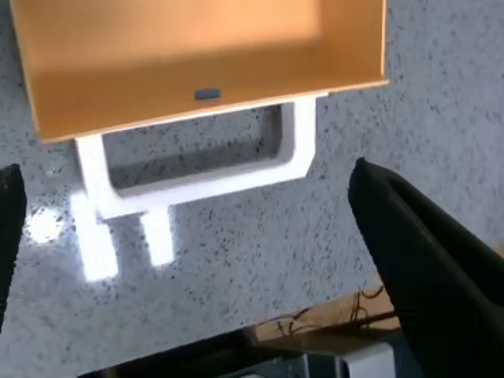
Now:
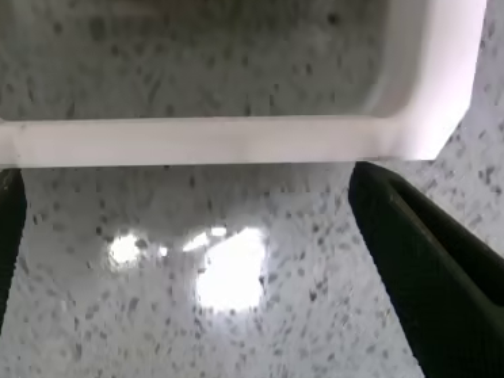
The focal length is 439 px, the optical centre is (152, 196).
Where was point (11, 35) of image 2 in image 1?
[78, 15]
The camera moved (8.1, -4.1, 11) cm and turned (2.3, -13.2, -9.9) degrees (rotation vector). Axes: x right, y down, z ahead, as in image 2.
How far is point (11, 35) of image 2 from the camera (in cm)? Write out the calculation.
In image 1: (78, 15)
Lens distortion: small
Corrected for the turn = (78, 15) rotated by (-2.3, 13.2, 9.9) degrees = (210, 35)
Disparity in x = 210 - 11 = 199 px
Pixels from centre = 210 - 152 = 58 px
Depth = (focal length * move right - pixels from centre * move ahead) / disparity = (439 * 8.1 - 58 * 11) / 199 = (3555.9 - 638) / 199 = 2917.9 / 199 = 14.7 cm
